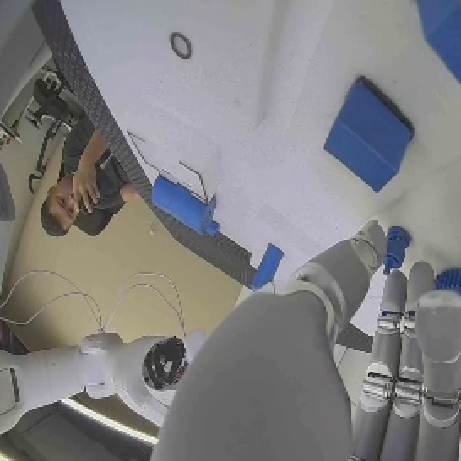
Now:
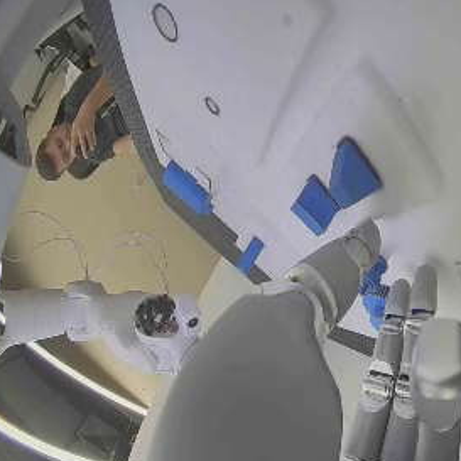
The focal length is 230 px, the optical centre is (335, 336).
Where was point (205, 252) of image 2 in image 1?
[224, 282]
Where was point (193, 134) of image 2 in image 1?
[172, 123]
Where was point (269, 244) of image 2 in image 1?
[289, 250]
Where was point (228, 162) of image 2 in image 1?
[222, 148]
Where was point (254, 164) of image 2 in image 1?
[254, 124]
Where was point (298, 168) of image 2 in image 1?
[329, 86]
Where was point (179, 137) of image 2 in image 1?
[155, 131]
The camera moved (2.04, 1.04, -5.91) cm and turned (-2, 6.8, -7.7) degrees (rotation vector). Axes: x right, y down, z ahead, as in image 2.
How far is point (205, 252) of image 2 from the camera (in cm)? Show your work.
In image 1: (224, 282)
Lens distortion: too large to triangulate
Estimated depth ≈ 143.7 cm
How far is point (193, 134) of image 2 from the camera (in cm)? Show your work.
In image 1: (172, 123)
Lens distortion: too large to triangulate
Estimated depth ≈ 14.3 cm
